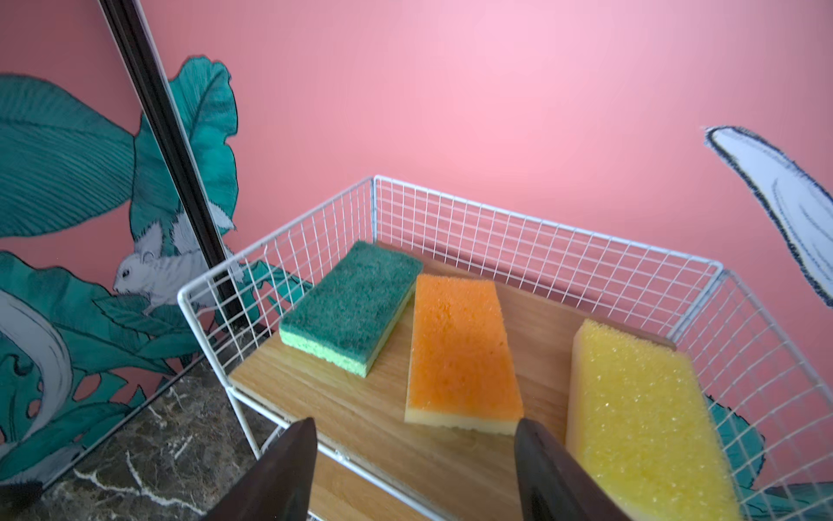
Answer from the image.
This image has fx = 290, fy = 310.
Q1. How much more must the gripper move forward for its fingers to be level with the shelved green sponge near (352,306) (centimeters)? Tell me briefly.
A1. Roughly 12.3 centimetres ahead of the tips.

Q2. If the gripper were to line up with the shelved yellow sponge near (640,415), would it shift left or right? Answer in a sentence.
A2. I'm going with right.

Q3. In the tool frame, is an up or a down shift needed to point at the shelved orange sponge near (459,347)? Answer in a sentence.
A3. In the tool frame, the vertical direction toward the shelved orange sponge near (459,347) is down.

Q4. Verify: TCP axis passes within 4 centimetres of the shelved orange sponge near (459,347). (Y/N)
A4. N

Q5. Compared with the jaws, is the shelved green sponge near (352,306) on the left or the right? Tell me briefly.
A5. Easy: left.

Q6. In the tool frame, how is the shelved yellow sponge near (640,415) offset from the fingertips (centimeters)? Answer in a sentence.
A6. Move 13.1 centimetres to the right, 5.7 centimetres down and 5.1 centimetres forward.

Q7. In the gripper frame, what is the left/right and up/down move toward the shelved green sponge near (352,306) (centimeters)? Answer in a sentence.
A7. The alignment correction needed for the shelved green sponge near (352,306) in the tool frame is 4.3 centimetres to the left and 3.4 centimetres down.

